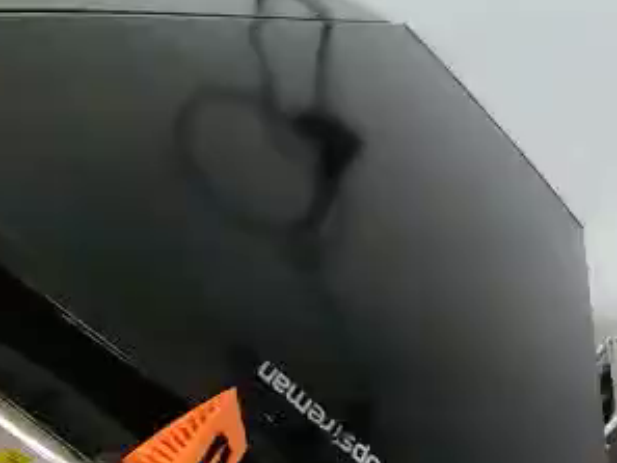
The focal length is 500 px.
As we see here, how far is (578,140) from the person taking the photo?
2.560ft

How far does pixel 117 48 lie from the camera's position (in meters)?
0.326

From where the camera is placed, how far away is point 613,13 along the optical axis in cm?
70.8

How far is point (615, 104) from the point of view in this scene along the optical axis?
0.739 m

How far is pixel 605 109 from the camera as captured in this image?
74.8 cm

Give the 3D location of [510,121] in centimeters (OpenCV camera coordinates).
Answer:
(34.1, -19.1, 82.5)

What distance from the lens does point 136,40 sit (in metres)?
0.343

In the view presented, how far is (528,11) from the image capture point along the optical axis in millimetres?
764

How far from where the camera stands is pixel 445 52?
83.8cm

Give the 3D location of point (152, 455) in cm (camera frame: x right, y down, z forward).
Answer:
(-4.3, 6.3, 14.7)

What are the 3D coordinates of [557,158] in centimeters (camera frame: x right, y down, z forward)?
(42.3, -13.0, 80.4)

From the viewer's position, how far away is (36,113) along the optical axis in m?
0.253
